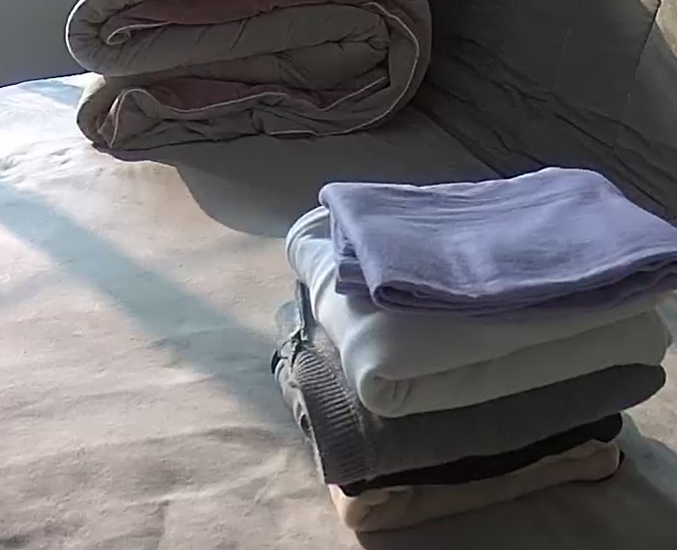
* **depth of pixel (6, 386):** 50.1cm.
* **d(pixel (265, 33), pixel (547, 238)):** 71.3cm.
* **pixel (468, 506) → pixel (255, 317) length:** 25.5cm.
* **pixel (468, 506) camera distance:** 41.0cm.
